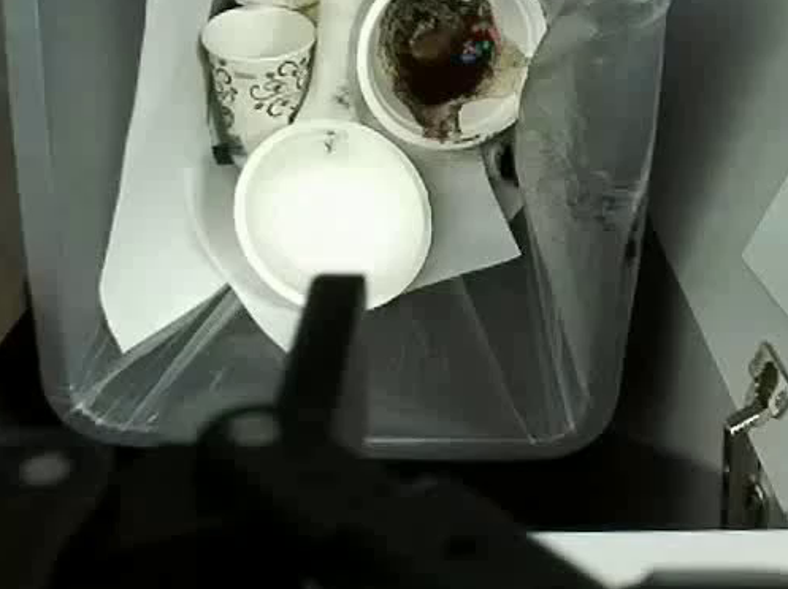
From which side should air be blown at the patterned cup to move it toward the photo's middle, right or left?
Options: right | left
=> left
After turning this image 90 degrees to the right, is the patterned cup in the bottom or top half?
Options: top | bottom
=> top
